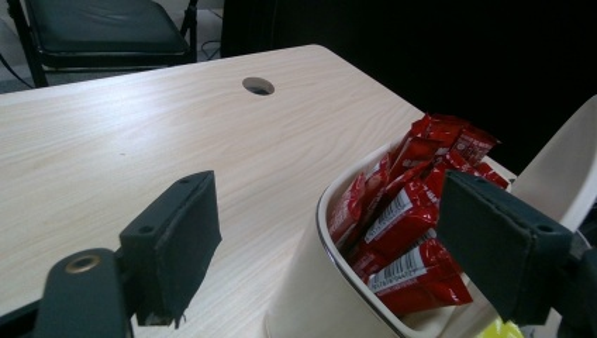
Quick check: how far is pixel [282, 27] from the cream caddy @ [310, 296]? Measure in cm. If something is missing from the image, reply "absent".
approximately 142.9cm
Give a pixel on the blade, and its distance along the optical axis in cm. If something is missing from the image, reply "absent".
absent
